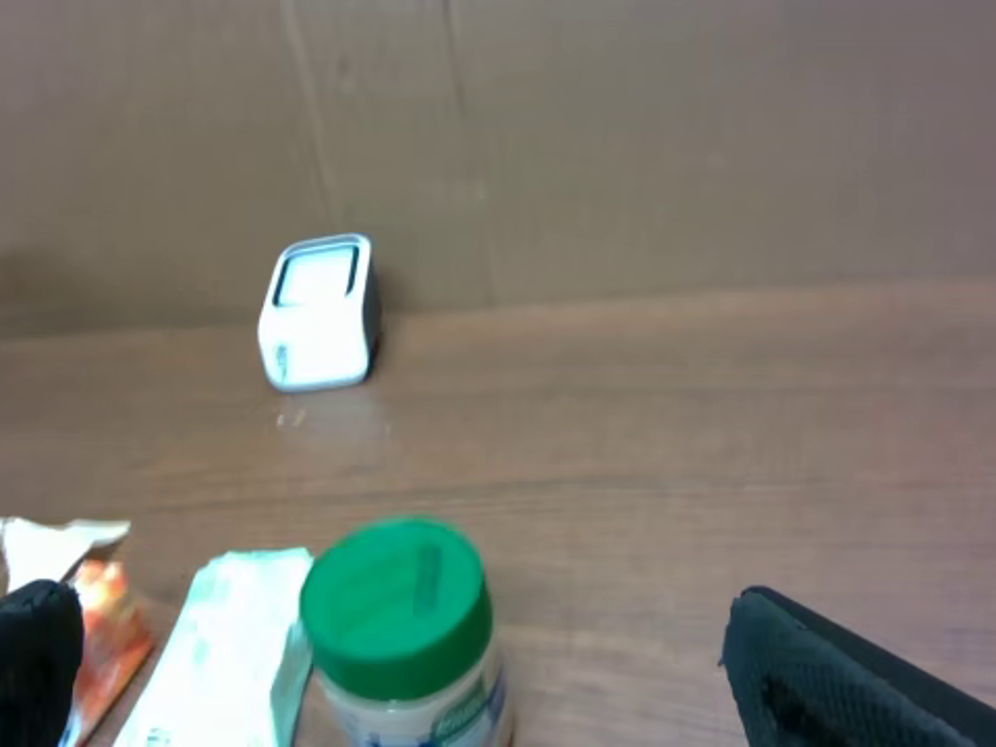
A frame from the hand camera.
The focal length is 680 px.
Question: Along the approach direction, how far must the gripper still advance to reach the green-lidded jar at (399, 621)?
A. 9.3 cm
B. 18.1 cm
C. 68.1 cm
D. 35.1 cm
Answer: A

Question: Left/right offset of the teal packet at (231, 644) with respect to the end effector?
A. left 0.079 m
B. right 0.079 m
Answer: A

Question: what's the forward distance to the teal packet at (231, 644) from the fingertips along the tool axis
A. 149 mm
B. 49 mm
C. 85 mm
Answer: A

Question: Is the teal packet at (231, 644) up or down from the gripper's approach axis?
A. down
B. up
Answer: A

